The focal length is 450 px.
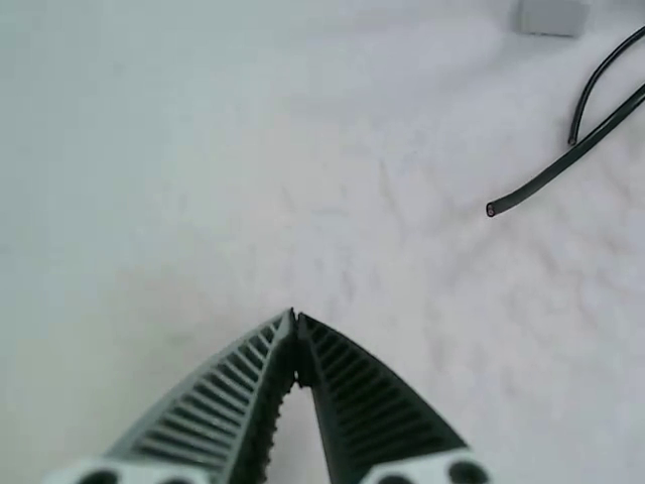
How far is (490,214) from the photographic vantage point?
0.19m

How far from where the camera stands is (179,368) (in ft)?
0.67

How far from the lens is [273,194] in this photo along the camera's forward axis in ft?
0.75

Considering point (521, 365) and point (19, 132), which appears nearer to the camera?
point (521, 365)

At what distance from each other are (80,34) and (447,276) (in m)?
0.37

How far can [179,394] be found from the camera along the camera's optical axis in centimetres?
9.3

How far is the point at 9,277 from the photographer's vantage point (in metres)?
0.27

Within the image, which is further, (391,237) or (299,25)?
(299,25)

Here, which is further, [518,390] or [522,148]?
[522,148]

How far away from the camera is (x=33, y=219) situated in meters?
0.29

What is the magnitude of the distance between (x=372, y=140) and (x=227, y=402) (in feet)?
0.52

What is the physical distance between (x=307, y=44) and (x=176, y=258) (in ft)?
0.49

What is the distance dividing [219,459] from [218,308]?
0.13 m

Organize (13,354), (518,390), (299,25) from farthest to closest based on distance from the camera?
(299,25) → (13,354) → (518,390)

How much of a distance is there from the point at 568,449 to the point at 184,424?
124mm

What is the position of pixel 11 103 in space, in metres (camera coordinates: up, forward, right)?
(0.113, 0.365, -0.251)

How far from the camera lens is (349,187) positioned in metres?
0.21

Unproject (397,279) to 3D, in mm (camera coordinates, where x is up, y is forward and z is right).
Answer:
(-15, 187, 30)

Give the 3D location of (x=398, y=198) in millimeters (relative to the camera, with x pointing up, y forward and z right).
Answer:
(20, 202, 33)

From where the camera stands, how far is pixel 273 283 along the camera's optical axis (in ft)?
0.67

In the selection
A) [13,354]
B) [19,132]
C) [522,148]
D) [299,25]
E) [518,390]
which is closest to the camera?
[518,390]

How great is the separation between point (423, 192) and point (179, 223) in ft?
0.42

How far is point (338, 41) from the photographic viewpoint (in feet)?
0.88
